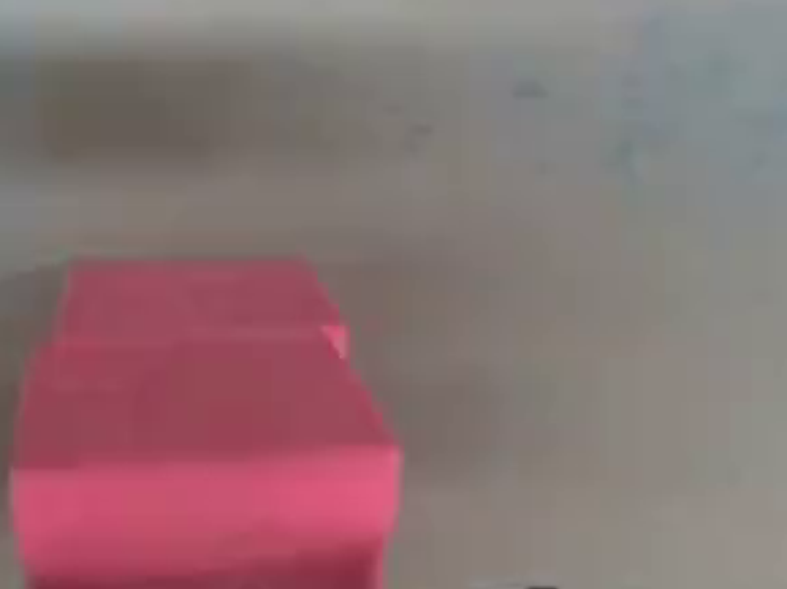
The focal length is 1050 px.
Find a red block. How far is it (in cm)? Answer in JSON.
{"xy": [147, 299], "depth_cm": 24.0}
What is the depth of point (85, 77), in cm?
26.1
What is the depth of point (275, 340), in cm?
21.5
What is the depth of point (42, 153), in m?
0.26
